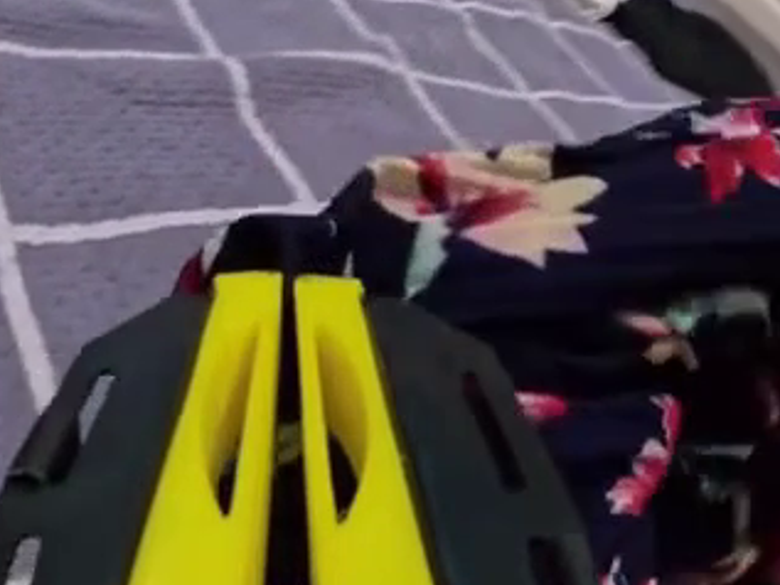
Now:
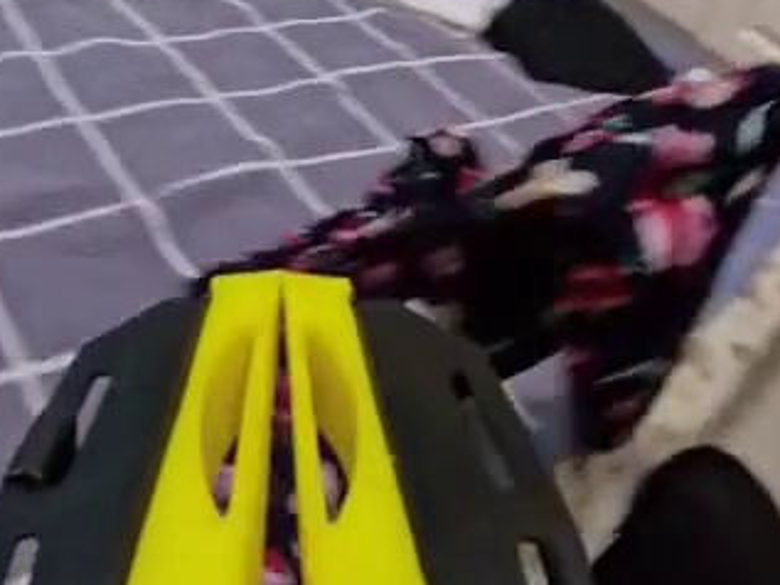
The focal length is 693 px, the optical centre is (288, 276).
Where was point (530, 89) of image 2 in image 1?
[656, 85]
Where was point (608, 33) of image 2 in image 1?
[732, 54]
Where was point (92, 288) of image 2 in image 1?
[127, 148]
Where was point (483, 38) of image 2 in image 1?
[609, 21]
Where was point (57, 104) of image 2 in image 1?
out of view
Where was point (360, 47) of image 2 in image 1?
out of view
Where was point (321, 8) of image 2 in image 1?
out of view
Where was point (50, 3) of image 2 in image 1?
out of view
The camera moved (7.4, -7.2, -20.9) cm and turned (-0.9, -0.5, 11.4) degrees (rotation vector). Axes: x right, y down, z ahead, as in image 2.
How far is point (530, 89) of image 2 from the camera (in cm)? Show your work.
Match in image 1: (656, 85)
Lens distortion: too large to triangulate
Depth ≈ 105.6 cm
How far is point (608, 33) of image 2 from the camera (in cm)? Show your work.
Match in image 1: (732, 54)
Lens distortion: too large to triangulate
Depth ≈ 124.5 cm
